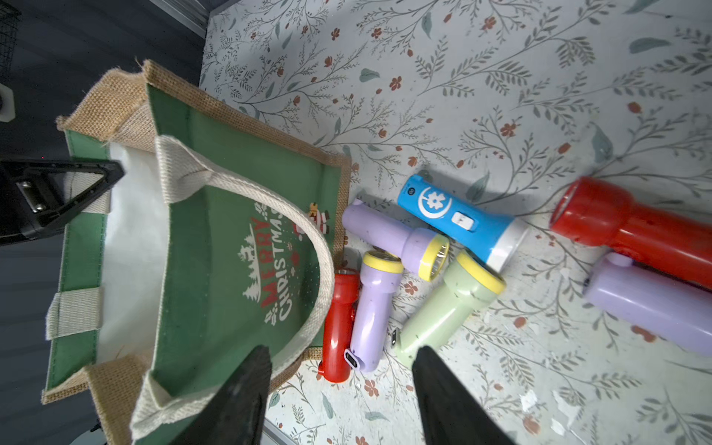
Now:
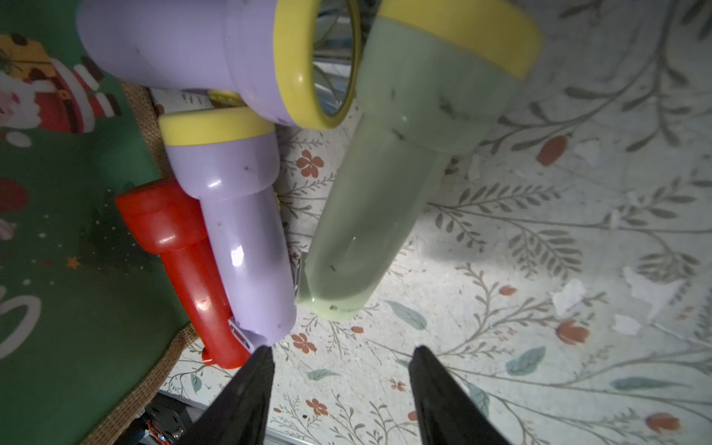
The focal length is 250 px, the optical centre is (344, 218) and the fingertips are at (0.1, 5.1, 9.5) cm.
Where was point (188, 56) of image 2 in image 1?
[387, 240]
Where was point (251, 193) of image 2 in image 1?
[387, 293]
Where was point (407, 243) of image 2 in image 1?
[450, 342]
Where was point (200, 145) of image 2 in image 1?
[379, 269]
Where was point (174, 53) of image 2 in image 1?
[382, 237]
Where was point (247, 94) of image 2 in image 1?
[405, 261]
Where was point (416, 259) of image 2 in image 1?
[453, 353]
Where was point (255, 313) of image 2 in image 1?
[365, 349]
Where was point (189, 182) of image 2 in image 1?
[364, 278]
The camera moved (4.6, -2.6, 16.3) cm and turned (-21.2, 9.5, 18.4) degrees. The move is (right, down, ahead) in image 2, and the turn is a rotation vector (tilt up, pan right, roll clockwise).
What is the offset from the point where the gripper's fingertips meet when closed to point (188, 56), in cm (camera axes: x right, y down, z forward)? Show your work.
Same point in image 1: (387, 240)
Lens distortion: small
With the camera's turn undone = (387, 240) rotated by (21.2, -9.5, -18.4) degrees = (336, 139)
Disparity in x = 336 - 188 = 148 px
Pixels from centre = 336 - 344 = -8 px
Depth = (focal length * move right - pixels from centre * move ahead) / disparity = (250 * 4.6 - (-8) * 16.3) / 148 = (1150 - (-130.4)) / 148 = 1280.4 / 148 = 8.7 cm
Right of the camera: about -5.4 cm
Down from the camera: about -5.2 cm
Offset = (right, down, depth) - fingertips = (-5.4, -5.2, 8.7) - (0.1, 5.1, 9.5) = (-5.5, -10.3, -0.8) cm
Is that point where the fingertips would close? no
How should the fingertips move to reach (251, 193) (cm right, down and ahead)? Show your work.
Same point in image 1: (387, 293)
Lens distortion: small
With the camera's turn undone = (387, 293) rotated by (21.2, -9.5, -18.4) degrees = (351, 189)
Disparity in x = 351 - 251 = 100 px
Pixels from centre = 351 - 344 = 7 px
Depth = (focal length * move right - pixels from centre * move ahead) / disparity = (250 * 4.6 - 7 * 16.3) / 100 = (1150 - 114.1) / 100 = 1035.9 / 100 = 10.4 cm
Right of the camera = (x - centre x) * depth / focal length = (251 - 344) * 10.4 / 250 = -3.9 cm
Down from the camera = (y - centre y) * depth / focal length = (193 - 218) * 10.4 / 250 = -1.0 cm
Offset = (right, down, depth) - fingertips = (-3.9, -1.0, 10.4) - (0.1, 5.1, 9.5) = (-4.0, -6.1, 0.9) cm
Is that point where the fingertips would close? no
